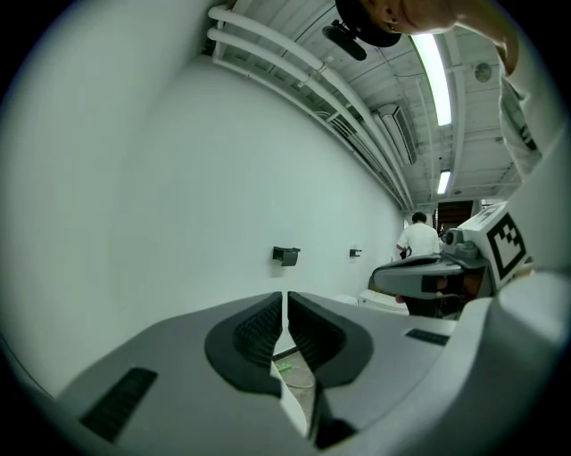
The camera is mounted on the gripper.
distance camera the spot at pixel (265, 199)
Report lengths in cm. -> 95.1
Range to the spot at pixel (335, 254) (cm)? -> 141.9
Which sits further from the lens, the spot at pixel (282, 234) or the spot at pixel (339, 271)? -> spot at pixel (339, 271)
How far into the scene is the spot at pixel (234, 115), counting from the camera (cm)? -> 80.2
Is it the spot at pixel (176, 190) or the spot at pixel (270, 231) that's farther from the camera? -> spot at pixel (270, 231)
What is the distance between the spot at pixel (335, 254) and the spot at pixel (234, 115), measured point to point (cm)? -> 160.5
